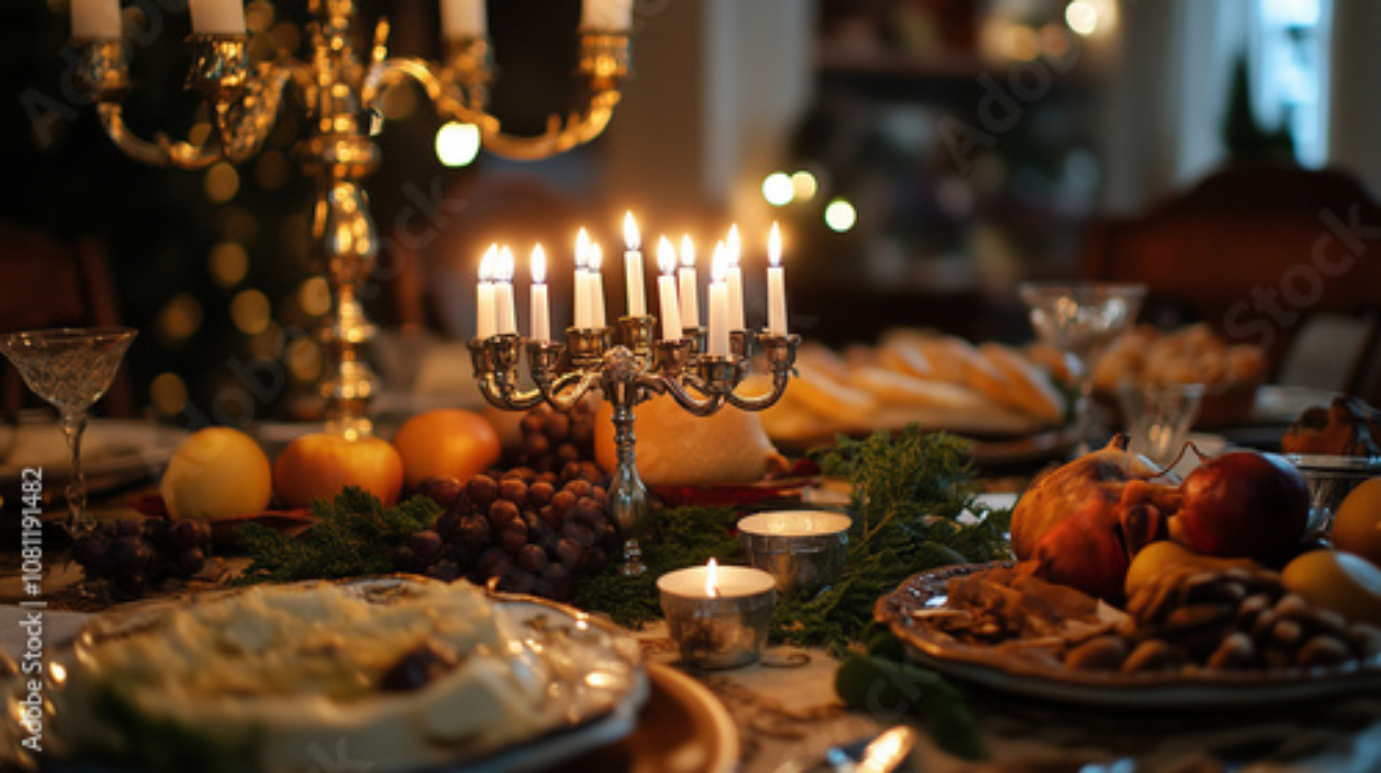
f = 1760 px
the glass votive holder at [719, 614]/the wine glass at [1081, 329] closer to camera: the glass votive holder
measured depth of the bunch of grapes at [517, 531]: 42 in
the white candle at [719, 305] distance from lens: 43 in
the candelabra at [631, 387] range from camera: 44 in
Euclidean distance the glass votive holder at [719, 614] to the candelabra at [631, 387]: 7 in
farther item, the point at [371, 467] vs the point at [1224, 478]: the point at [371, 467]
